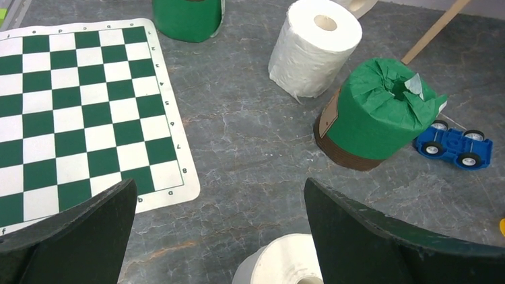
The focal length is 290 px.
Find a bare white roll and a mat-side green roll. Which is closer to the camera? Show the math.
Bare white roll: pixel (321, 29), depth ≈ 40.6 cm
Mat-side green roll: pixel (384, 114), depth ≈ 33.3 cm
Compare the depths: 33.3 < 40.6
Answer: mat-side green roll
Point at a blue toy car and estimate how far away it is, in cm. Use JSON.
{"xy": [462, 147], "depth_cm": 44.1}
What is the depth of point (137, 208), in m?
0.352
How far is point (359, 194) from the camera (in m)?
0.410
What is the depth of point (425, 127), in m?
0.336
